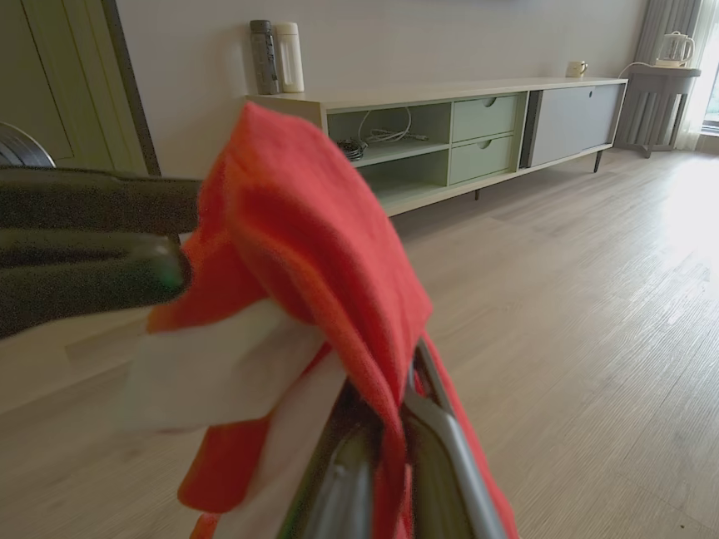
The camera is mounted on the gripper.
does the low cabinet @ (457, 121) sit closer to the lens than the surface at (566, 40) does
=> Yes.
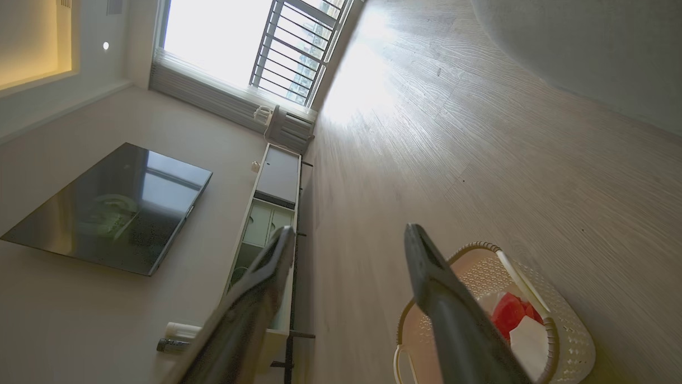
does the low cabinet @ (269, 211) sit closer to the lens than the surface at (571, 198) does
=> No.
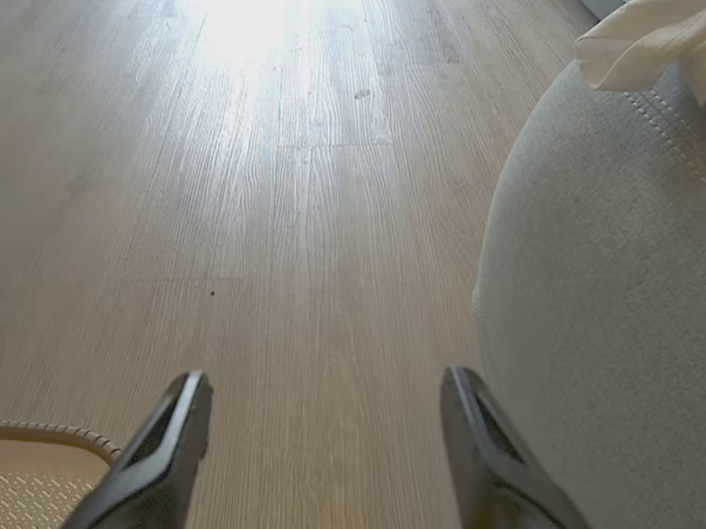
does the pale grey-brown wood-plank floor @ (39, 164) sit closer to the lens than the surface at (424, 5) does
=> Yes.
